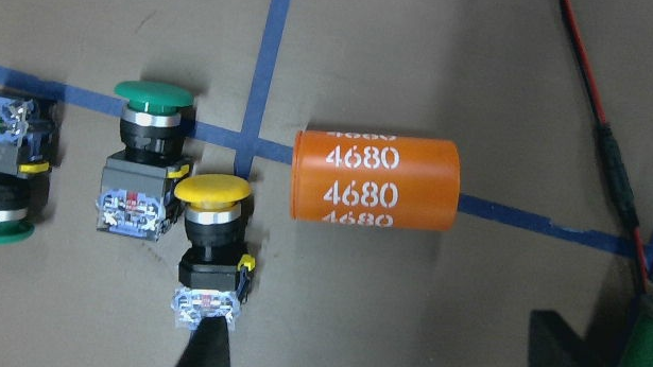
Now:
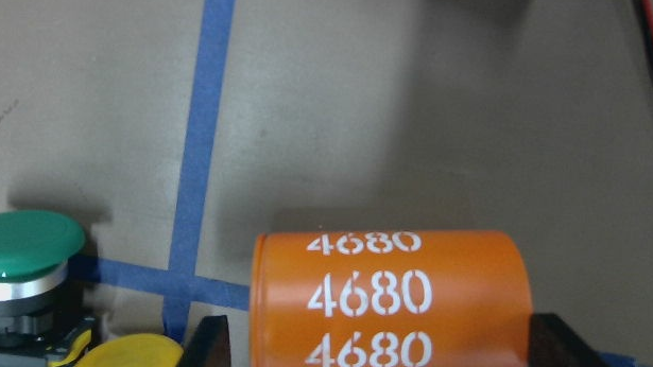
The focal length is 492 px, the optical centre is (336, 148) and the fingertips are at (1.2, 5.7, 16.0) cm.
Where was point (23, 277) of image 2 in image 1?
[158, 113]
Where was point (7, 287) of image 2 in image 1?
[148, 117]
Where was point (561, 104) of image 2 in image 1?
[503, 35]
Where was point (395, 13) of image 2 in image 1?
out of view
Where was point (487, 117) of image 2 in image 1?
[456, 43]
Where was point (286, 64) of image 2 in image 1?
out of view
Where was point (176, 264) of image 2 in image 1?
[247, 129]
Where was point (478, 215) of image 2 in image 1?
[444, 110]
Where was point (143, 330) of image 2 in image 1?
[220, 172]
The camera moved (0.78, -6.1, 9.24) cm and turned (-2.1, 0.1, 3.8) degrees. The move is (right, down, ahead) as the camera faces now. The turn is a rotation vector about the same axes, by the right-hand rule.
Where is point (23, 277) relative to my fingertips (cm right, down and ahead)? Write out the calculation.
Same point in image 1: (158, 113)
Lens distortion: small
With the camera's turn undone = (158, 113) rotated by (2.1, -0.1, -3.8) degrees = (154, 107)
Disparity in y = 107 - 277 = -170 px
Pixels from centre = 107 - 148 = -41 px
Depth = (focal length * move down - pixels from centre * move ahead) / disparity = (492 * (-6.1) - (-41) * 9.24) / (-170) = (-3001.2 - (-378.84)) / (-170) = -2622.36 / (-170) = 15.4 cm
Right of the camera = (x - centre x) * depth / focal length = (23 - 336) * 15.4 / 492 = -9.8 cm
Down from the camera = (y - centre y) * depth / focal length = (277 - 148) * 15.4 / 492 = 4.0 cm
From the fingertips = (right, down, depth) - fingertips = (-9.8, 4.0, 15.4) - (1.2, 5.7, 16.0) = (-11.0, -1.7, -0.6) cm
Is that point where the fingertips would close? no
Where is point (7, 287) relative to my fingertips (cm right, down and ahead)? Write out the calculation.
Same point in image 1: (148, 117)
Lens distortion: small
With the camera's turn undone = (148, 117) rotated by (2.1, -0.1, -3.8) degrees = (144, 111)
Disparity in y = 111 - 287 = -176 px
Pixels from centre = 111 - 148 = -37 px
Depth = (focal length * move down - pixels from centre * move ahead) / disparity = (492 * (-6.1) - (-37) * 9.24) / (-176) = (-3001.2 - (-341.88)) / (-176) = -2659.32 / (-176) = 15.1 cm
Right of the camera = (x - centre x) * depth / focal length = (7 - 336) * 15.1 / 492 = -10.1 cm
Down from the camera = (y - centre y) * depth / focal length = (287 - 148) * 15.1 / 492 = 4.3 cm
From the fingertips = (right, down, depth) - fingertips = (-10.1, 4.3, 15.1) - (1.2, 5.7, 16.0) = (-11.3, -1.4, -0.9) cm
Is that point where the fingertips would close? no
